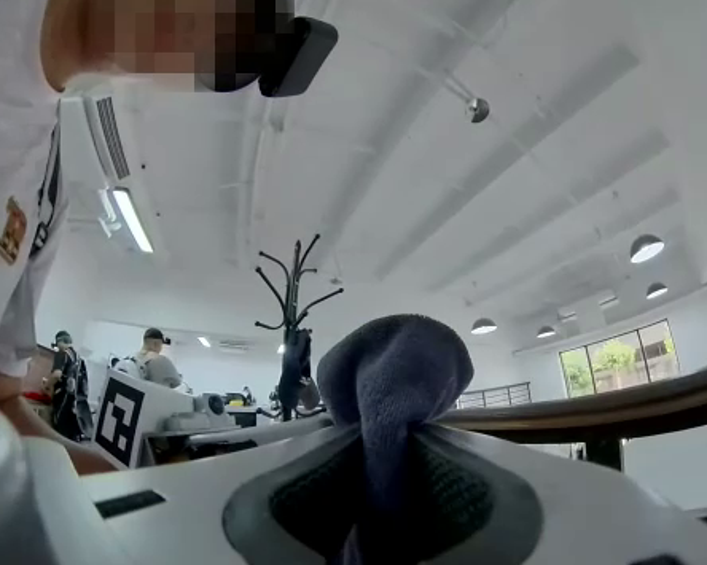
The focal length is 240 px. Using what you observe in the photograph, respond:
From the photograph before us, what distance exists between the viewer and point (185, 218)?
4098 millimetres

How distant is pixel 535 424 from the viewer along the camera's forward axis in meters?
0.296

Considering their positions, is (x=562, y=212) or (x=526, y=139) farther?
(x=562, y=212)

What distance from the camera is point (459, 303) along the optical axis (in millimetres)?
7076

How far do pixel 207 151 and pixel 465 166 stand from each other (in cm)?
390.4

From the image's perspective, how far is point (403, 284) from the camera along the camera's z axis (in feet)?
22.073

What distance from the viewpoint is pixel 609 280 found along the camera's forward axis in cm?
487.1

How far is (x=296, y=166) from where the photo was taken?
3536 millimetres

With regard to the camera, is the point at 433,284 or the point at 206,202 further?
the point at 433,284

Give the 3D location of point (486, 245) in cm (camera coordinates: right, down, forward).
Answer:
(312.0, -92.7, 521.3)

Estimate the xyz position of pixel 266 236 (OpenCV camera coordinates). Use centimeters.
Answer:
(-174.9, -93.9, 481.1)

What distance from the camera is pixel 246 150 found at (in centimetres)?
296.8

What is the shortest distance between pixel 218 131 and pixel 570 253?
7.619 metres

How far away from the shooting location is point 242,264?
5223mm

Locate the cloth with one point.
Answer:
[394, 381]

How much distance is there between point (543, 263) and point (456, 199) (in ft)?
11.352

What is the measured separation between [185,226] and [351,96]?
3.746 metres

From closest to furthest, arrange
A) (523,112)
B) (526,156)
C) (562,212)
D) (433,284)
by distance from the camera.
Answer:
(523,112)
(526,156)
(562,212)
(433,284)
